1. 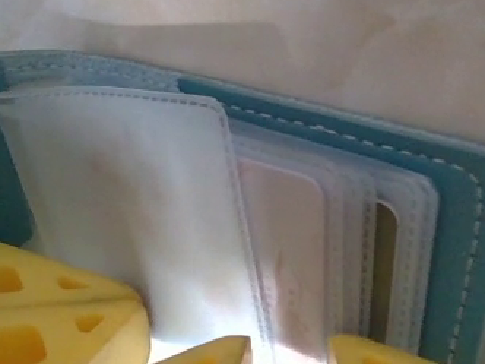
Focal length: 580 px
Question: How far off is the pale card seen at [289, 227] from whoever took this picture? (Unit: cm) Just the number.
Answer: 8.6

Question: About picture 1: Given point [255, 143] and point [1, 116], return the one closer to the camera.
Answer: point [255, 143]

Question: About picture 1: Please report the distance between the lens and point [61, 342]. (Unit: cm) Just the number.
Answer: 10.2

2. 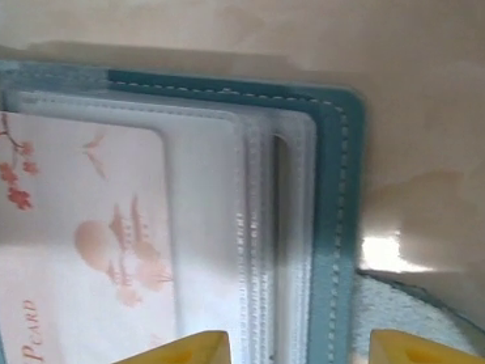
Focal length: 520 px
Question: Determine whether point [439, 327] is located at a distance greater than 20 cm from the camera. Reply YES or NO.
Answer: NO

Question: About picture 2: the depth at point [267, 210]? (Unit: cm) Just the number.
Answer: 10.6

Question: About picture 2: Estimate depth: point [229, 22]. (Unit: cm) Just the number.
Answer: 10.4

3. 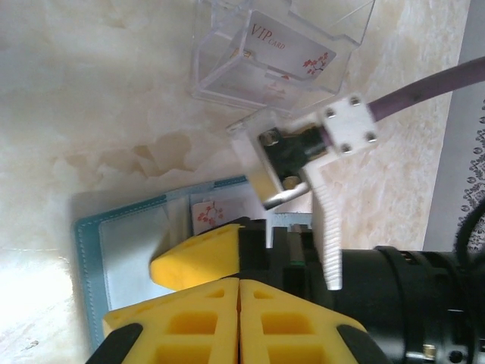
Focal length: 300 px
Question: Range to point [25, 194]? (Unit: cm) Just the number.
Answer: 14.5

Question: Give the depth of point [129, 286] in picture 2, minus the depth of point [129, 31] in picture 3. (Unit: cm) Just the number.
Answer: -4.0

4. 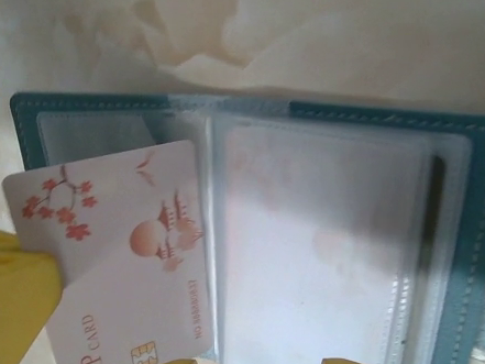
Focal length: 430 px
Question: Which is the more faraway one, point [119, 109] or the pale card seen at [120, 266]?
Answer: point [119, 109]

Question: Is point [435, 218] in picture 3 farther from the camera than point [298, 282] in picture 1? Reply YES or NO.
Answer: YES

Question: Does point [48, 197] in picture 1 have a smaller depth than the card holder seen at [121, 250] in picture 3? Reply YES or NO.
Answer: YES

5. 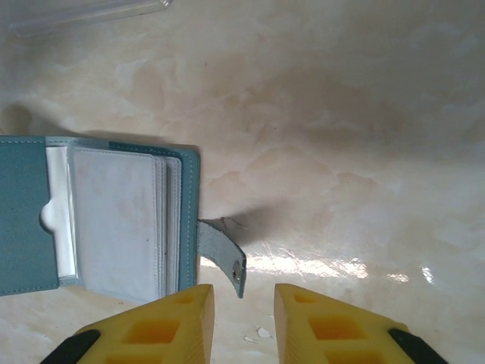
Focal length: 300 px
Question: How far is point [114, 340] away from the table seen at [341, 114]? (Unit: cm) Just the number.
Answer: 12.9

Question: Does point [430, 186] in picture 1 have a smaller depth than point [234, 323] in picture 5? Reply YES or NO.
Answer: YES

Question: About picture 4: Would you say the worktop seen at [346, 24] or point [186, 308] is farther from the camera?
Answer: point [186, 308]

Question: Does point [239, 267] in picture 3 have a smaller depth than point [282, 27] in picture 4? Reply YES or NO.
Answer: NO

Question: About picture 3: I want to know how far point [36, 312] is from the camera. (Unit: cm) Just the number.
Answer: 15.8

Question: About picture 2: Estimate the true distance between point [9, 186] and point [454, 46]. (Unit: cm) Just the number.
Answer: 10.1

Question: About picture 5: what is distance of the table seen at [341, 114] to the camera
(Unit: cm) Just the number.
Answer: 14.3

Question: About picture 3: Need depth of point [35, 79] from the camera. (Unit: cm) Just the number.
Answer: 13.9

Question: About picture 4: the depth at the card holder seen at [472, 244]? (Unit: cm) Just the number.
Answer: 10.7

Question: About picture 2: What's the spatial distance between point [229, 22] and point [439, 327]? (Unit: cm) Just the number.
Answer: 7.8

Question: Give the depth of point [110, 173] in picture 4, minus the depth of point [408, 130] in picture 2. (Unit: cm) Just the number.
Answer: 2.6

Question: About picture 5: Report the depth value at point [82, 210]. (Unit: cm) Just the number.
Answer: 18.1

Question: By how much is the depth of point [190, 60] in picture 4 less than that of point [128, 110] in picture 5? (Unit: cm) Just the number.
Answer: 3.0

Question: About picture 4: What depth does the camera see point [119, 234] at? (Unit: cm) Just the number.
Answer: 12.8

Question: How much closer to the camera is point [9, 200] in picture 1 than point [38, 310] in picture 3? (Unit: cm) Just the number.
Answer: 3.2

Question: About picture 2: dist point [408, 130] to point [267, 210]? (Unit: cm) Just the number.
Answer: 3.3

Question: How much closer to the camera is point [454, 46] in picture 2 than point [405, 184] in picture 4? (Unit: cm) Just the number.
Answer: 2.2

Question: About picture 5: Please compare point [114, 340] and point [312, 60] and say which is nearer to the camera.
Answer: point [114, 340]

